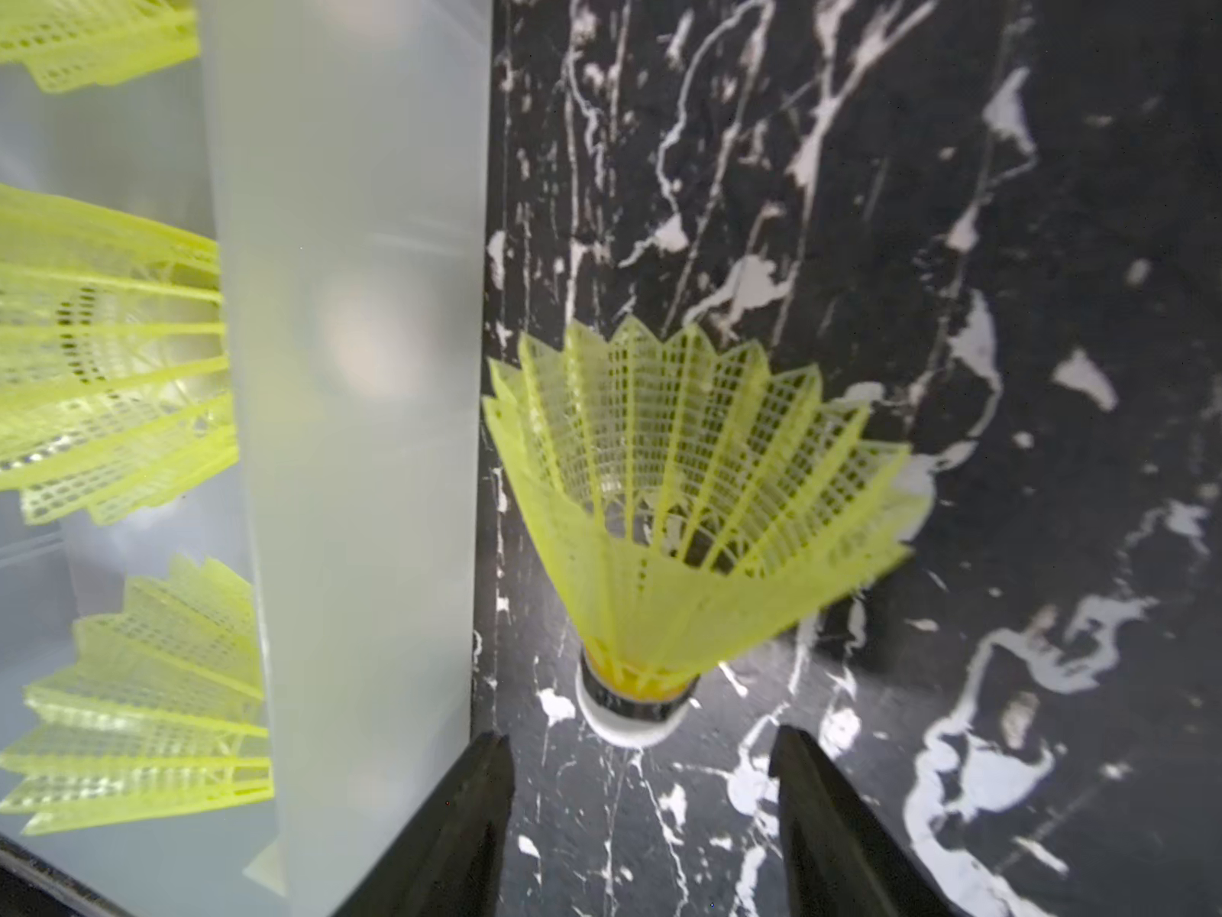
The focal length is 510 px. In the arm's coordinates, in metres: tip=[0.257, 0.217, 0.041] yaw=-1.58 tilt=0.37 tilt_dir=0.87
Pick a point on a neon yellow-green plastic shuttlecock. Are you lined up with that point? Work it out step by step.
Neon yellow-green plastic shuttlecock: pixel (148, 743)
Going straight down, the gripper lands at: (657, 729)
Error right in the picture: about -0.107 m
Error up in the picture: about -0.009 m
Picture right, in the arm's axes = (cos(yaw), sin(yaw)) = (cos(-1.58), sin(-1.58)) = (-0.009, -1.000)
Picture up, in the arm's axes = (-sin(yaw), cos(yaw)) = (1.000, -0.009)
Move = error right * picture right + error up * picture up = -0.107 * (-0.009, -1.000) + (-0.009) * (1.000, -0.009) = (-0.008, 0.107) m
Goal = tip + move = (0.257, 0.217) + (-0.008, 0.107) = (0.249, 0.324) m
Length of the move = sqrt((-0.008)^2 + 0.107^2) = 0.107 m
Lined up (within 0.02 m)? 0.107 >= 0.02, so no
